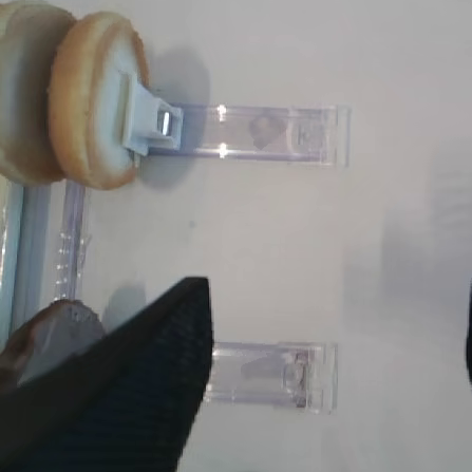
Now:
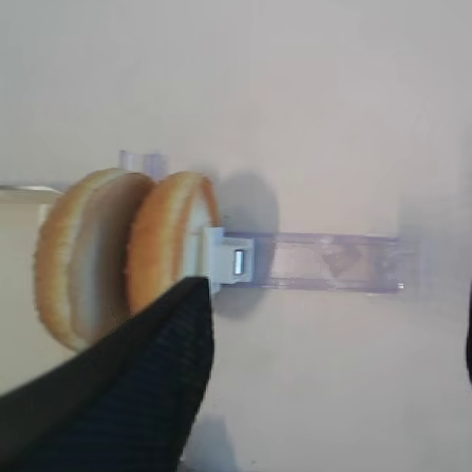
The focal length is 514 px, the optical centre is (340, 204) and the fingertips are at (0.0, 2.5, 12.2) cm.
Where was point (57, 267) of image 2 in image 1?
out of view
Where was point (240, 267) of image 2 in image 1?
[166, 130]
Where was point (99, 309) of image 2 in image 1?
[19, 123]
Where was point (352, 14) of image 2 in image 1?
out of view
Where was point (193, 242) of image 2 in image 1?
[117, 79]
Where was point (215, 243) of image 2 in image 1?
[141, 96]
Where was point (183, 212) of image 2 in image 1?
[105, 36]
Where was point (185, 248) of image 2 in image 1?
[106, 73]
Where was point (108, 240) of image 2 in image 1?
[32, 59]
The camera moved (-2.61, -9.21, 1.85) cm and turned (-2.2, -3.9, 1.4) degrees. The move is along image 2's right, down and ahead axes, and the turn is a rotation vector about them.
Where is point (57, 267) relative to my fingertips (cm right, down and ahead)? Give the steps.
Match in image 1: out of view, so can't triangulate
Depth by eye ≈ 21.4 cm
Right of the camera = (x - centre x) · depth / focal length = (57 - 340) · 21.4 / 514 = -11.8 cm
Down from the camera = (y - centre y) · depth / focal length = (267 - 204) · 21.4 / 514 = 2.6 cm
From the fingertips = (right, down, depth) - fingertips = (-11.8, 2.6, 21.4) - (0.0, 2.5, 12.2) = (-11.8, 0.1, 9.2) cm
Would closing now pinch that exact spot? no
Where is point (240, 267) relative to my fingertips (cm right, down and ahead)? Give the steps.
Match in image 1: (166, 130)
Lens distortion: small
With the camera's turn undone = (166, 130) rotated by (2.2, 3.9, -1.4) degrees = (201, 115)
Parallax in y = 115 - 267 = -152 px
Pixels from centre = 115 - 204 = -89 px
Depth = (focal length · move down - pixels from centre · move ahead) / parallax = (514 · (-9.21) - (-89) · 1.85) / (-152) = (-4733.94 - (-164.65)) / (-152) = -4569.29 / (-152) = 30.1 cm
Right of the camera = (x - centre x) · depth / focal length = (240 - 340) · 30.1 / 514 = -5.9 cm
Down from the camera = (y - centre y) · depth / focal length = (267 - 204) · 30.1 / 514 = 3.7 cm
From the fingertips = (right, down, depth) - fingertips = (-5.9, 3.7, 30.1) - (0.0, 2.5, 12.2) = (-5.9, 1.2, 17.9) cm
Would closing now pinch that exact spot? no
